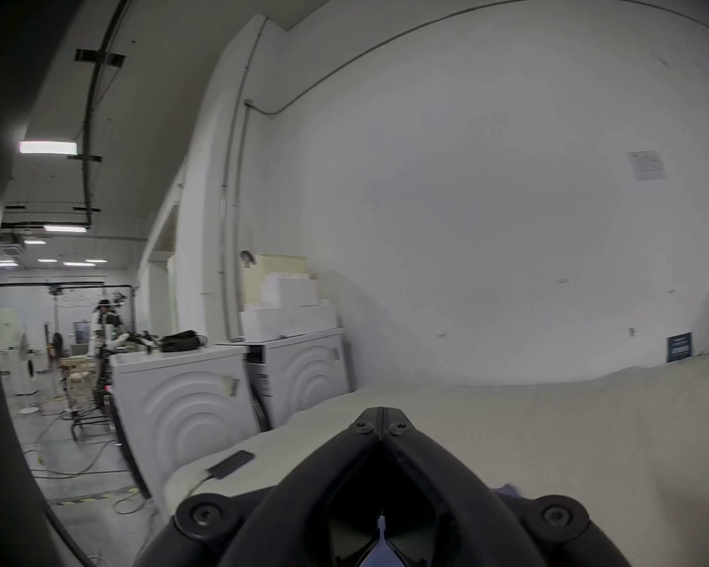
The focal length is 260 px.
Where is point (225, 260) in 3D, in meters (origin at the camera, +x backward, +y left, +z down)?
(-1.886, 1.033, -0.195)

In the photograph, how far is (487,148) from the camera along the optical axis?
1123 millimetres

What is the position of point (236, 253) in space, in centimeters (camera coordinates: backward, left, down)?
(-196.2, 97.3, -25.0)

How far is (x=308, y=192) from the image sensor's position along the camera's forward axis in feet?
6.351

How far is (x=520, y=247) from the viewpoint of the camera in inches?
40.74

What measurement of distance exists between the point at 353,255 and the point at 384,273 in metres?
0.260

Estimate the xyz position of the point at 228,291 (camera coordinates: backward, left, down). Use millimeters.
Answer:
(-1863, 991, 52)

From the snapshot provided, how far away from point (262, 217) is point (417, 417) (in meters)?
2.057

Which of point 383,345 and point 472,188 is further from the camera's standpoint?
point 383,345

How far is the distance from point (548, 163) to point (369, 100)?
1.346 meters

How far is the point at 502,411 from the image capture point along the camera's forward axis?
2.357 feet

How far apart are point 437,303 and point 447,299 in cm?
6.0

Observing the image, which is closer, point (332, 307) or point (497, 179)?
point (497, 179)

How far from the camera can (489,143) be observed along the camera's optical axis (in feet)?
3.654

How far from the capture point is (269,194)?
7.410 feet

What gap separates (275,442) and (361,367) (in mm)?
887

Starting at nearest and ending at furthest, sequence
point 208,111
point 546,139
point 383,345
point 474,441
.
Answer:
point 474,441, point 546,139, point 383,345, point 208,111

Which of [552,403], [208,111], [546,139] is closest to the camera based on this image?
[552,403]

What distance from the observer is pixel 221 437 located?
80.2cm

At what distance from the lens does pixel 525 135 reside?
3.243ft

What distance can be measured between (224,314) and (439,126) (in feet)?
6.442

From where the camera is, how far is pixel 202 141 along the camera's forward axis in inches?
81.83
